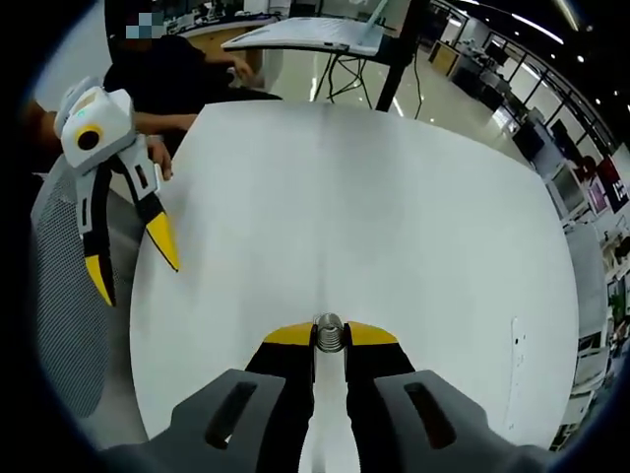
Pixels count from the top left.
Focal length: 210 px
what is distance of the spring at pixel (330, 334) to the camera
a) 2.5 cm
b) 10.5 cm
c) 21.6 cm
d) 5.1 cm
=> b
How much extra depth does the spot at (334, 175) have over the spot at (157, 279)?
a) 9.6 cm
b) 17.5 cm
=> a
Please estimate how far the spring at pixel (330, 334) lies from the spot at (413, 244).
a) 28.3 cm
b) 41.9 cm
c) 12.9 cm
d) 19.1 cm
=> d
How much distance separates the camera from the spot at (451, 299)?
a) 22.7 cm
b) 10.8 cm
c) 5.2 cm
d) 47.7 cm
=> a
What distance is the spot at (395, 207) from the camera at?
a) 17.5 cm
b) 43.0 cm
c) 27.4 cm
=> c
